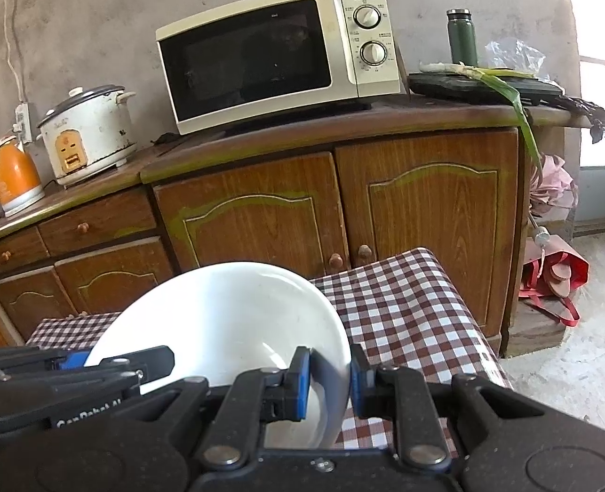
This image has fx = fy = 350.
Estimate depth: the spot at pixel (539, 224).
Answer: Looks like 71.5 centimeters.
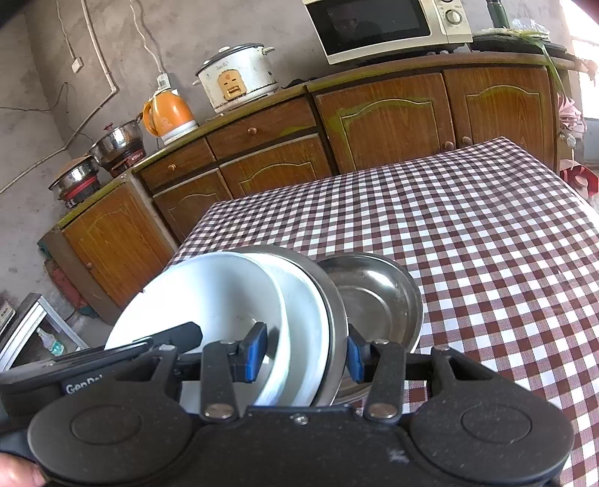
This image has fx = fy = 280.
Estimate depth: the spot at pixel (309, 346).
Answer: Looks like 11.4 centimeters.
